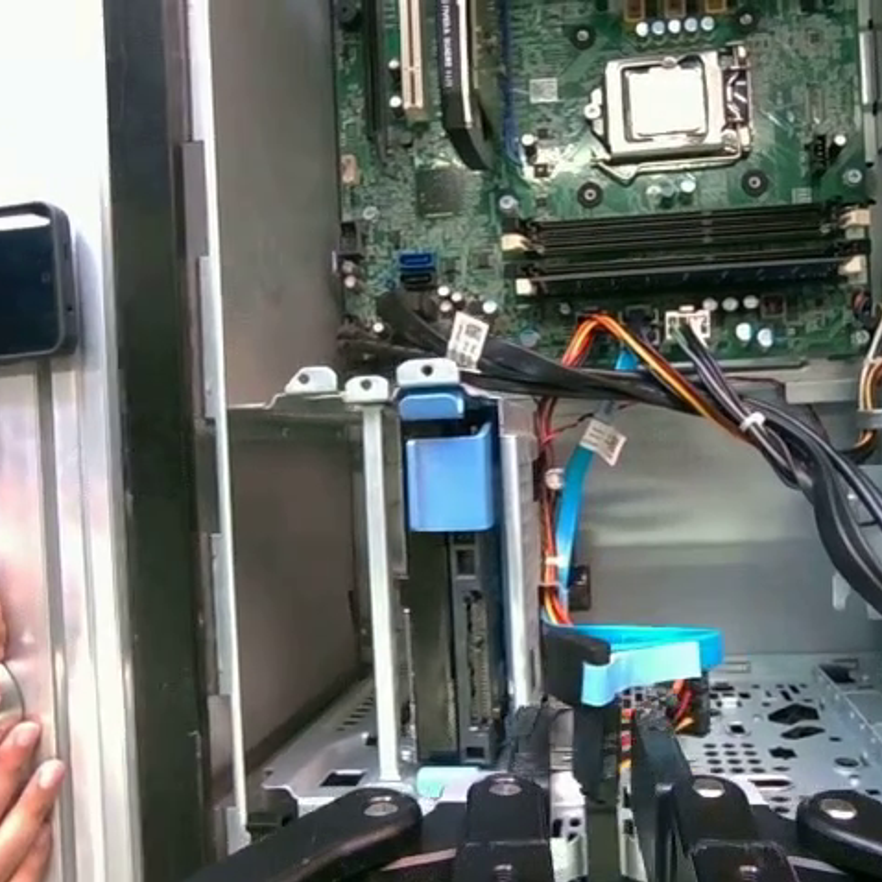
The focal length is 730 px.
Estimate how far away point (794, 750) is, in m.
0.267
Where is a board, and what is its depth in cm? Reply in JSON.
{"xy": [414, 198], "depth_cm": 34.6}
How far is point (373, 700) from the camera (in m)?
0.286
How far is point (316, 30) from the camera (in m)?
0.339
